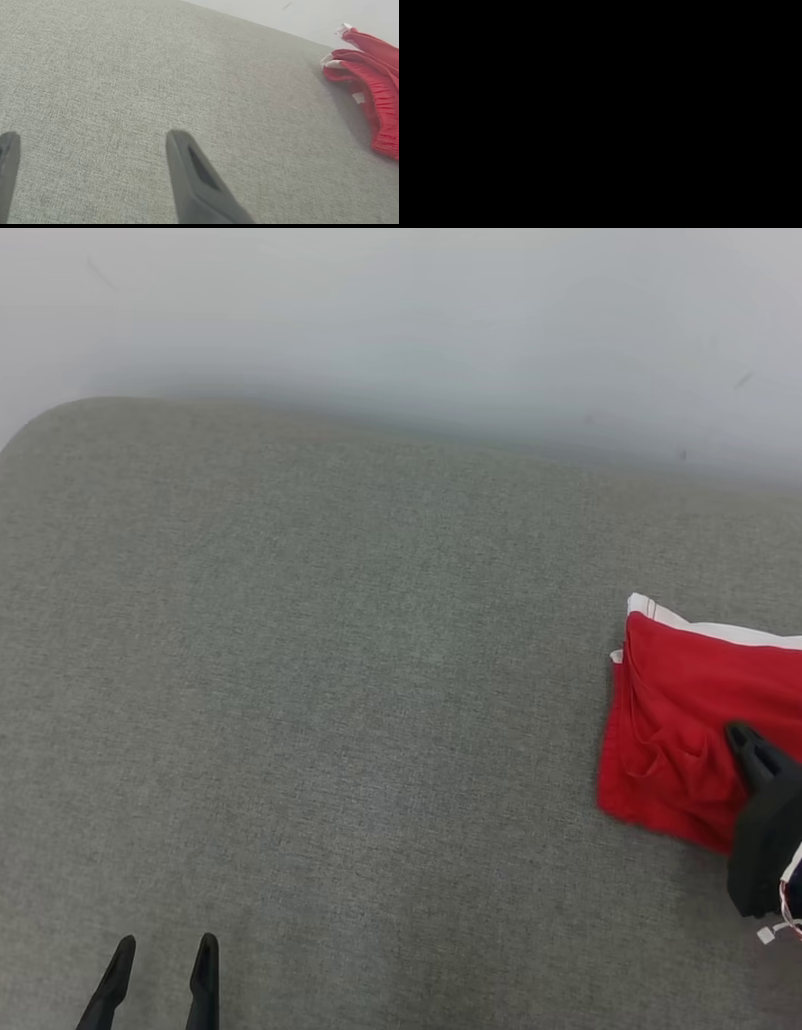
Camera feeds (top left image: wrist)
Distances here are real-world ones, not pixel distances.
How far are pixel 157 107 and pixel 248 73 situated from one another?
0.119 meters

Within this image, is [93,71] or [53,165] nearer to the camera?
[53,165]

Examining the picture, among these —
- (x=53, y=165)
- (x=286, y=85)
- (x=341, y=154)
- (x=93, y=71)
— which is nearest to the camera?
(x=53, y=165)

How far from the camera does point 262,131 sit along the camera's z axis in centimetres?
29.1

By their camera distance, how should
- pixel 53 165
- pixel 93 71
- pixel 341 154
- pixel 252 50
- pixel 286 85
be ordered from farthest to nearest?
pixel 252 50 → pixel 286 85 → pixel 341 154 → pixel 93 71 → pixel 53 165

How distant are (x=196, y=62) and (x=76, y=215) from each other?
191 millimetres

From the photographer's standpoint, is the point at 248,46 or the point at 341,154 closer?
the point at 341,154

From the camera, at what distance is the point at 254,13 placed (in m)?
0.719

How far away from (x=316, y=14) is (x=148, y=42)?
484 millimetres

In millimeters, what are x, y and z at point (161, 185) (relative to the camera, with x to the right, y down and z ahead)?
(-22, 43, 217)

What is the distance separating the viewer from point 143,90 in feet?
0.894

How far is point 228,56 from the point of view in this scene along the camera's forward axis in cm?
37.0

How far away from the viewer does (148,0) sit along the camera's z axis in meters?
0.434

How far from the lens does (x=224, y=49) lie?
0.380m

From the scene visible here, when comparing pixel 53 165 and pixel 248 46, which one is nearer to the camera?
pixel 53 165

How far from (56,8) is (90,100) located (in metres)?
0.135

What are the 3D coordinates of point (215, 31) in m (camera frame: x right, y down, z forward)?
(0.016, -0.086, 0.418)

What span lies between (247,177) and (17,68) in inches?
6.78

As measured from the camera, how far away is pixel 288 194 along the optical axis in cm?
25.5

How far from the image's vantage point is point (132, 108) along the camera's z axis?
253 millimetres

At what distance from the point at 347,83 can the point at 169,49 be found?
0.634ft

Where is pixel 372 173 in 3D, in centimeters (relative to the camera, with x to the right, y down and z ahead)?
(12.2, 4.6, 30.6)

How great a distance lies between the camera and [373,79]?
1.135 feet
